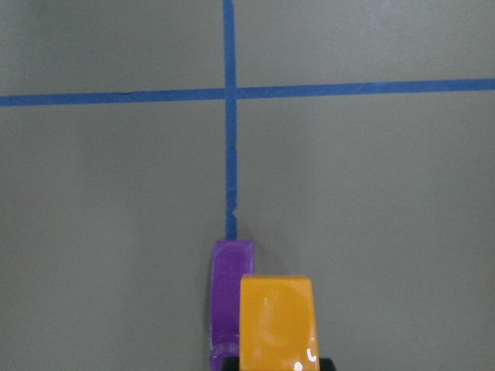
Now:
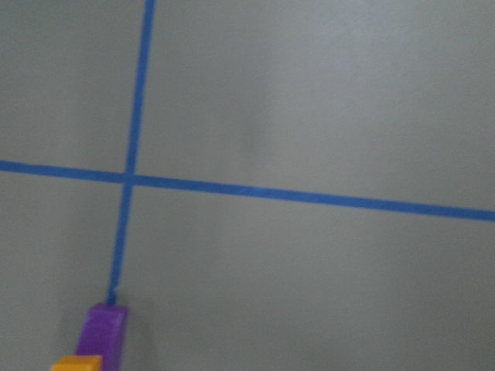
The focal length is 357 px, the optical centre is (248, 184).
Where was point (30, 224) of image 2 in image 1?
[133, 155]
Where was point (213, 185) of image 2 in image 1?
[326, 87]
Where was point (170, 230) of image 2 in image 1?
[284, 143]
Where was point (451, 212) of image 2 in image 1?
out of view
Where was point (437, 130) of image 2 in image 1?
out of view
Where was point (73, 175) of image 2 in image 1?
[172, 98]
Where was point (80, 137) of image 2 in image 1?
[174, 58]
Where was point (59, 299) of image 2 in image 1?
[173, 231]
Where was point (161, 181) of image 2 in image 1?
[267, 91]
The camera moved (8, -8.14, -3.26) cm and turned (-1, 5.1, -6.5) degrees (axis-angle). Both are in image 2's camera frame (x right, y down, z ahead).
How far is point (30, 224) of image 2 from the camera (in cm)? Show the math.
Same point in image 1: (133, 155)
Lens distortion: small
With the camera's turn undone = (133, 155) rotated by (1, -5.1, 6.5) degrees = (101, 133)
Shift in y = 133 - 224 = -91 px
Pixels from centre = 133 - 184 = -51 px
Depth = (focal length × move down - pixels from centre × move ahead) / shift = (357 × (-8.14) - (-51) × (-3.26)) / (-91) = (-2905.98 - 166.26) / (-91) = -3072.24 / (-91) = 33.8 cm
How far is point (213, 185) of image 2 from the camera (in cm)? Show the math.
Same point in image 1: (326, 87)
Lens distortion: small
With the camera's turn undone = (326, 87) rotated by (1, -5.1, 6.5) degrees = (304, 90)
Shift in y = 90 - 185 = -95 px
Pixels from centre = 90 - 184 = -94 px
Depth = (focal length × move down - pixels from centre × move ahead) / shift = (357 × (-8.14) - (-94) × (-3.26)) / (-95) = (-2905.98 - 306.44) / (-95) = -3212.42 / (-95) = 33.8 cm
